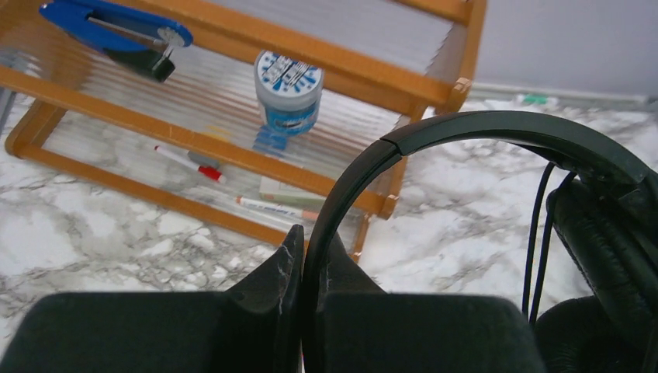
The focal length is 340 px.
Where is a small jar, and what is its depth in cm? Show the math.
Pixel: (289, 79)
Endpoints: (255, 89), (318, 100)
Span in pixels = sqrt((318 - 255)**2 + (100 - 89)**2) = 64 px
Real span ~ 5.9 cm
Depth = focal length * real span / span in pixels = 340 * 5.9 / 64 = 31.3 cm
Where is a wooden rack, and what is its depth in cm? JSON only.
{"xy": [380, 79], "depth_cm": 22.8}
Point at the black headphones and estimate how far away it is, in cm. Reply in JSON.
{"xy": [601, 206], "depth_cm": 12.1}
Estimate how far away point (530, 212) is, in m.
0.54
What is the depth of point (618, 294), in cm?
12.2
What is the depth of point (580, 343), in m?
0.15
